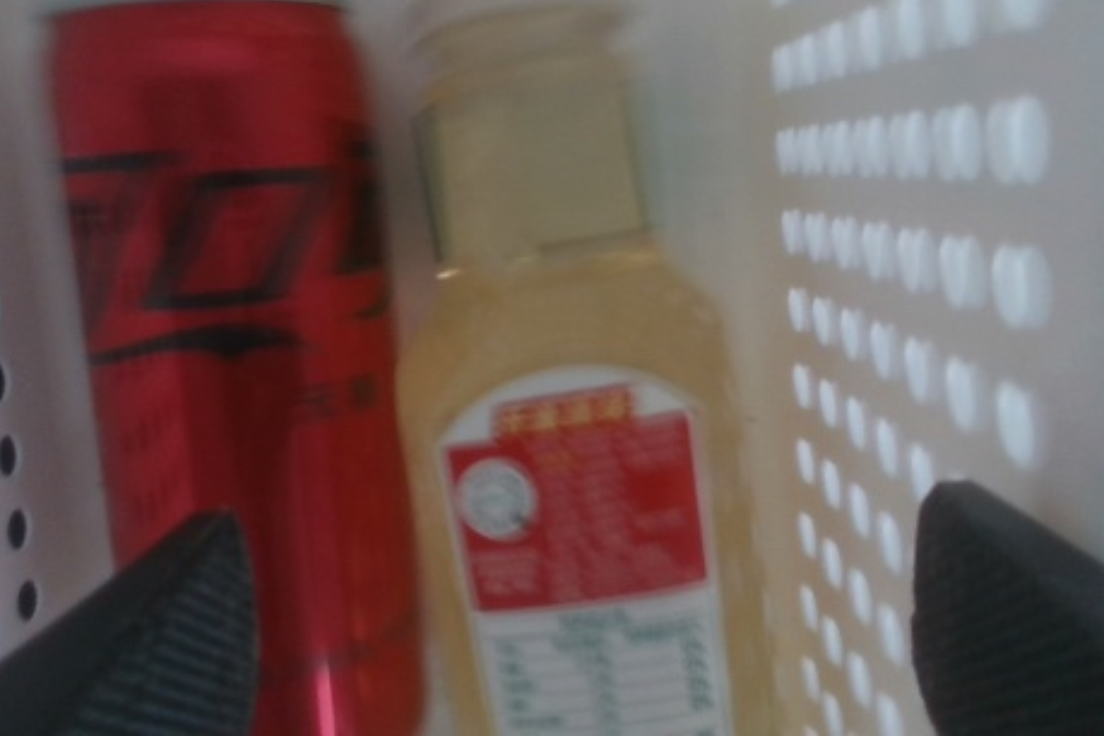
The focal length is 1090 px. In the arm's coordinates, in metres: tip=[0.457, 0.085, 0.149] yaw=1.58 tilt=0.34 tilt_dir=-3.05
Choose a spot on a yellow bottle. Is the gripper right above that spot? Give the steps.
Yellow bottle: pixel (568, 470)
Going straight down, the gripper lands at: (600, 470)
Gap right in the image ≈ -0.005 m
Gap up in the image ≈ 0.001 m
Image right, in the arm's axes = (cos(yaw), sin(yaw)) = (cos(1.58), sin(1.58)) = (-0.009, 1.000)
Image up, in the arm's axes = (-sin(yaw), cos(yaw)) = (-1.000, -0.009)
Move = gap right × image right + gap up × image up = -0.005 × (-0.009, 1.000) + 0.001 × (-1.000, -0.009) = (-0.001, -0.005) m
Target = tip + move = (0.457, 0.085) + (-0.001, -0.005) = (0.456, 0.080) m
Distance to move = √((-0.001)² + (-0.005)²) = 0.005 m
Lined up (within 0.02 m)? 0.005 < 0.02, so yes
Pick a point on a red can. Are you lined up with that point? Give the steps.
Red can: pixel (220, 328)
Going straight down, the gripper lands at: (600, 470)
Gap right in the image ≈ -0.059 m
Gap up in the image ≈ 0.026 m
Image right, in the arm's axes = (cos(yaw), sin(yaw)) = (cos(1.58), sin(1.58)) = (-0.009, 1.000)
Image up, in the arm's axes = (-sin(yaw), cos(yaw)) = (-1.000, -0.009)
Move = gap right × image right + gap up × image up = -0.059 × (-0.009, 1.000) + 0.026 × (-1.000, -0.009) = (-0.025, -0.059) m
Target = tip + move = (0.457, 0.085) + (-0.025, -0.059) = (0.432, 0.026) m
Distance to move = √((-0.025)² + (-0.059)²) = 0.064 m
Lined up (within 0.02 m)? 0.064 ≥ 0.02, so no
